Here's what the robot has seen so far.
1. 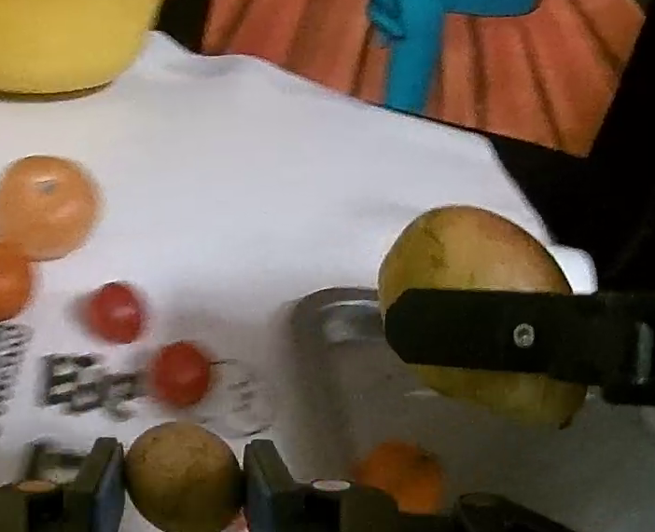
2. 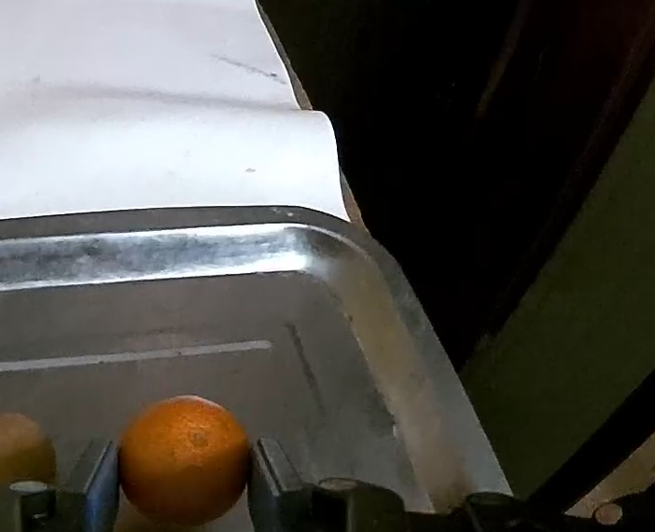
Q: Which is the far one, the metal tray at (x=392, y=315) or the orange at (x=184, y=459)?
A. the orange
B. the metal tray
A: B
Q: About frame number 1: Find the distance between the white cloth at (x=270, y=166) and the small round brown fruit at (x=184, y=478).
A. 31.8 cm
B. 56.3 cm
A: A
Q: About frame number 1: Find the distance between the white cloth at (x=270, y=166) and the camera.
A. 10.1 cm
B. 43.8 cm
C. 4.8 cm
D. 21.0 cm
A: B
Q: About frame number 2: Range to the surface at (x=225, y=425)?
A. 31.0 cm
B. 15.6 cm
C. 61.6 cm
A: B
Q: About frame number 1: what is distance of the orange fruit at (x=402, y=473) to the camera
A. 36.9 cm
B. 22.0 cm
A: B
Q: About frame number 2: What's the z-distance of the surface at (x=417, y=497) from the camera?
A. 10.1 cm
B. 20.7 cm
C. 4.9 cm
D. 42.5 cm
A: B
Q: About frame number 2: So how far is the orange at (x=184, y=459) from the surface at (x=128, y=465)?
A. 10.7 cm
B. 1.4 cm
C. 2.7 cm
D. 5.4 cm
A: B
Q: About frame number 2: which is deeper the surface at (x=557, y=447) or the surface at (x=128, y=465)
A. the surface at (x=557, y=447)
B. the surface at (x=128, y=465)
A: A
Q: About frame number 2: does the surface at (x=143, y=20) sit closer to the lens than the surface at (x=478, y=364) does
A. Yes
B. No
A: A
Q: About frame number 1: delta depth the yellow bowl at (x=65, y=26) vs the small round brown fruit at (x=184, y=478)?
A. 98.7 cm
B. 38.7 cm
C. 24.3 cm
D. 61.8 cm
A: C
